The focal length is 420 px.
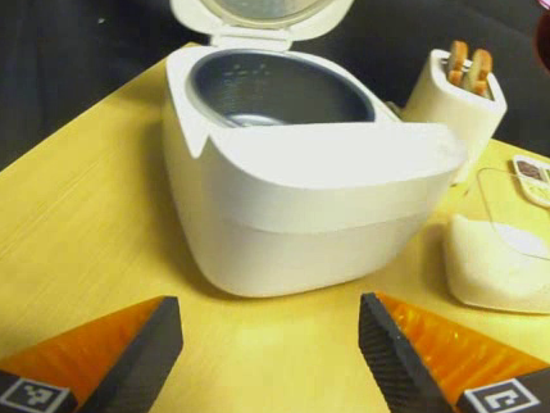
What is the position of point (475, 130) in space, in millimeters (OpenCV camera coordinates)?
(290, -112, 533)

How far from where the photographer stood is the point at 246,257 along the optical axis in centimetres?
31.0

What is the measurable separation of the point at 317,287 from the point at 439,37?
640mm

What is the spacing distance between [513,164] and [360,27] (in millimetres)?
436

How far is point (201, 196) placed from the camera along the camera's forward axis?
305 millimetres

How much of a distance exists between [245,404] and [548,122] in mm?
885

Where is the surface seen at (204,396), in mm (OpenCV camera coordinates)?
(-54, 179, 298)

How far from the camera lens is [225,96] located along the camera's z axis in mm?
480

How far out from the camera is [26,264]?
0.344 metres

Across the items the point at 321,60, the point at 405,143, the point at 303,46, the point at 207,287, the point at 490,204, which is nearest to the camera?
the point at 405,143

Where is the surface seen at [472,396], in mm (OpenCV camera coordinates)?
(46, 55, 81)

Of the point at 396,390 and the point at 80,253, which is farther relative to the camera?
the point at 80,253

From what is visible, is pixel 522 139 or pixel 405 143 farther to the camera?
pixel 522 139

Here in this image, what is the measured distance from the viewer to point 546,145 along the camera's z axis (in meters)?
0.809

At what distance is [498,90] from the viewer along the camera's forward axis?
54.3cm

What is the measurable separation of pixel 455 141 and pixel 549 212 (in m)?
0.425

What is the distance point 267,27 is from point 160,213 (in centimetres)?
28.1

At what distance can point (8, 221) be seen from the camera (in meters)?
0.373

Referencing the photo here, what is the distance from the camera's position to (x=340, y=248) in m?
0.322

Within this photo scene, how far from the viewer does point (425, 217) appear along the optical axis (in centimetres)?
33.5

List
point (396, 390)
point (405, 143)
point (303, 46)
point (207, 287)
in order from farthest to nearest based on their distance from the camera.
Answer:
point (303, 46)
point (207, 287)
point (405, 143)
point (396, 390)

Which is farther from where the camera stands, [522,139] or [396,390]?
[522,139]

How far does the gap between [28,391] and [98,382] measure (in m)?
0.021
